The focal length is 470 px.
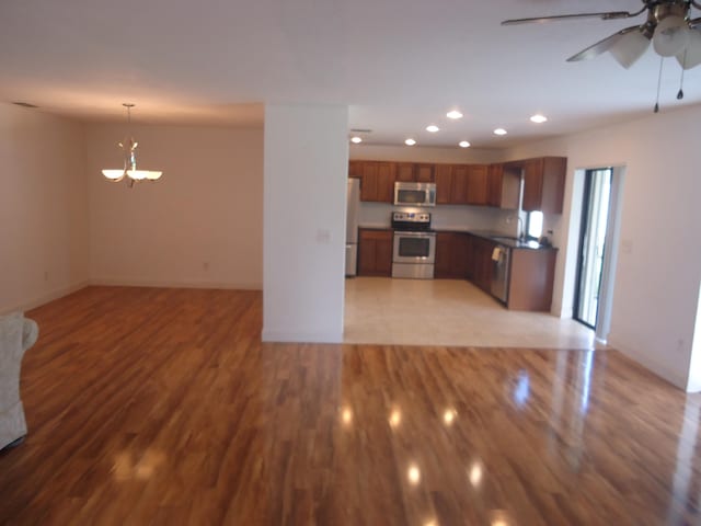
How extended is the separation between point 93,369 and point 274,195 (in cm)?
228

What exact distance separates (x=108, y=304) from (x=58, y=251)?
1.10 metres

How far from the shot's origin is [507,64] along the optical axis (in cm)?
295

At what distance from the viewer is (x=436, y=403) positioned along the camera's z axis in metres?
3.67

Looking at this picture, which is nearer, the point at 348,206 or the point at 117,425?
the point at 117,425

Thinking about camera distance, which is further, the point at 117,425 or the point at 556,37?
the point at 117,425

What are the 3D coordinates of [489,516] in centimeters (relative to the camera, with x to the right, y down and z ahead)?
(70, 127, 238)

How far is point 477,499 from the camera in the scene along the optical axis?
2521 millimetres

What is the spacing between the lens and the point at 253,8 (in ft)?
7.18

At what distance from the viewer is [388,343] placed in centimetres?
509

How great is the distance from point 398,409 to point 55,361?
3.09 m

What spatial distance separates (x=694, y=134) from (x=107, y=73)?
15.9 feet

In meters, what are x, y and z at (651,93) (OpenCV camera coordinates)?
(2.31, -1.30, 3.64)

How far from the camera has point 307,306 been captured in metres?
5.01

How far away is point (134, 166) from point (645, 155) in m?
5.17

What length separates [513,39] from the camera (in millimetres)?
2463

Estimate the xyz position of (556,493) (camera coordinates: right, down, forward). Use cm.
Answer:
(112, 126, 259)

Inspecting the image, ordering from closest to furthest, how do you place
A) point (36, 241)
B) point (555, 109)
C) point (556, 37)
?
point (556, 37)
point (555, 109)
point (36, 241)

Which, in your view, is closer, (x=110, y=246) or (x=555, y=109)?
(x=555, y=109)

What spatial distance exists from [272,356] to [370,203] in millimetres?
5052

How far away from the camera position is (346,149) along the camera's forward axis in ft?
15.7

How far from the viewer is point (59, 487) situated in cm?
251

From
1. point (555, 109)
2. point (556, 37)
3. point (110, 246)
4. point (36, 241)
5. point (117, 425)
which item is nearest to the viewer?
point (556, 37)
